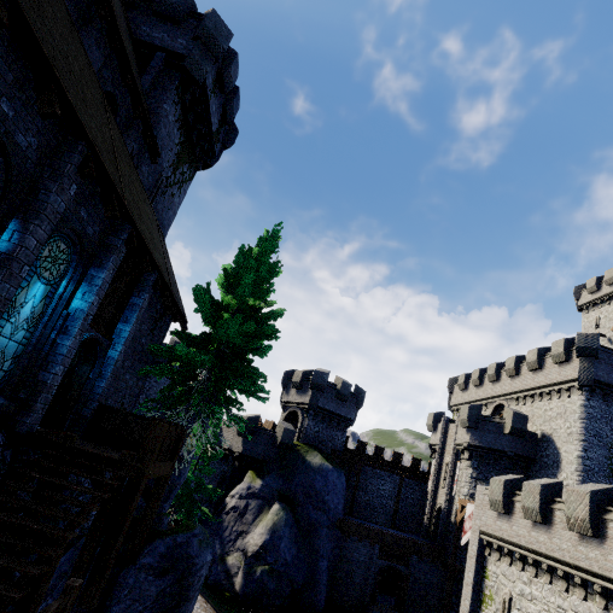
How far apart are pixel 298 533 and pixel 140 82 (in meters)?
28.7

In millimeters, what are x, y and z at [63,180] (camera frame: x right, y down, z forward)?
(-4748, -2430, 7786)

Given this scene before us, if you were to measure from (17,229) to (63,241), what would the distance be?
1.80 m

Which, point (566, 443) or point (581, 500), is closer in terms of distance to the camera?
point (581, 500)

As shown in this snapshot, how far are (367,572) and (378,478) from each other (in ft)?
32.6

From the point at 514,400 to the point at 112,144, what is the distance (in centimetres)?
3644

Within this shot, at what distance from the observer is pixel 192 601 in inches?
484

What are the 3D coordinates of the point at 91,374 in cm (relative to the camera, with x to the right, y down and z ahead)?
(-671, 217, 1199)

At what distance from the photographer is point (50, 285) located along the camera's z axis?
903cm

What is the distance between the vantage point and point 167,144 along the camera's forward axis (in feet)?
64.1

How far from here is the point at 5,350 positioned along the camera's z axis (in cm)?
818

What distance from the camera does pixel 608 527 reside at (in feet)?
49.4

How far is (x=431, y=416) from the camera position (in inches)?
1528

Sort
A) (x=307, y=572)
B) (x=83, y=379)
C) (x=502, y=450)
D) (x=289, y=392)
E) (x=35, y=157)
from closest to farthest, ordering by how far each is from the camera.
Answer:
(x=35, y=157) → (x=83, y=379) → (x=307, y=572) → (x=502, y=450) → (x=289, y=392)

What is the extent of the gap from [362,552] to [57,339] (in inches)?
1118

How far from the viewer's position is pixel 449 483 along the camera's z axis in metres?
32.1

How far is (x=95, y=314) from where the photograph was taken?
1128cm

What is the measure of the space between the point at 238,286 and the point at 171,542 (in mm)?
10017

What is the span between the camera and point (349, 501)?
36.2 metres

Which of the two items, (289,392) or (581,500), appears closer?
(581,500)

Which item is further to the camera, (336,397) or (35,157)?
(336,397)

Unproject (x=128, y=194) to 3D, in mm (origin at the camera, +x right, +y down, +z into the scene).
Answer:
(-5000, -3092, 11159)

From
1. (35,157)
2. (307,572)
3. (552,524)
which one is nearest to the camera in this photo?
(35,157)
